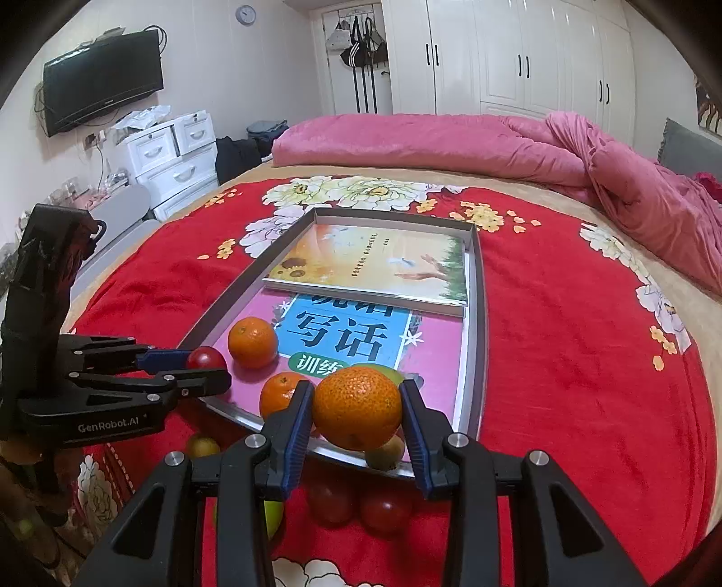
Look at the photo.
Please report the distance between the lens and the spot at x=562, y=143. Give it in millimetres.
~569 millimetres
For this image, is the camera closer to the spot at x=533, y=194 or not, when compared with the spot at x=287, y=329?
nope
What depth does the camera see the spot at x=409, y=422 at (millimetres)?
~90 millimetres
Which one is more distant from the lens: the spot at x=334, y=540 or the spot at x=291, y=454?
the spot at x=334, y=540
